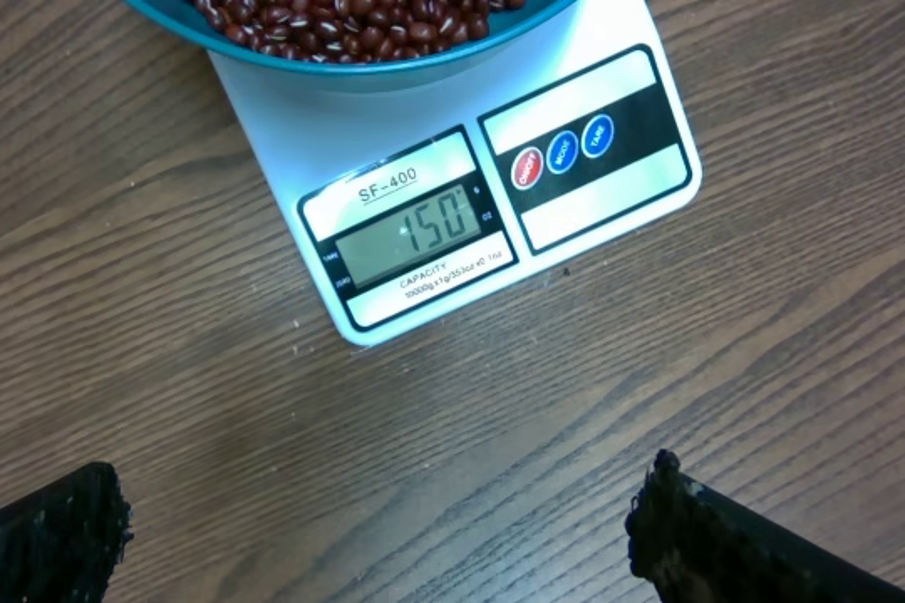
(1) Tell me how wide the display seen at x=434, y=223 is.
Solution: It measures about 20 mm.
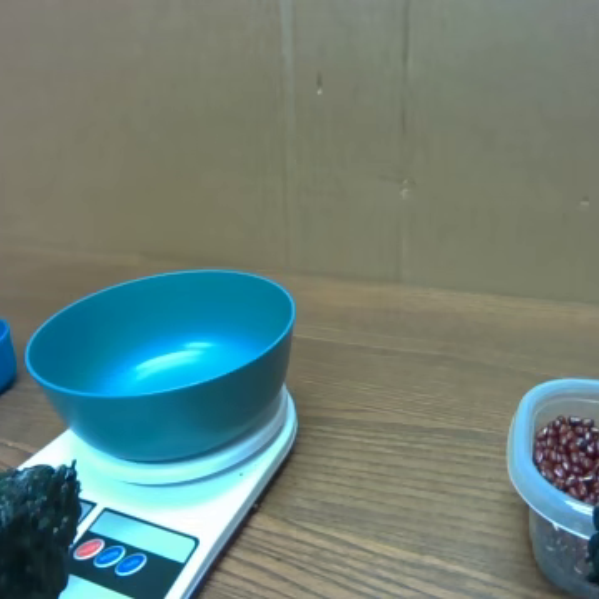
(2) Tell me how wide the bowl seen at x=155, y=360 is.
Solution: It measures about 135 mm.
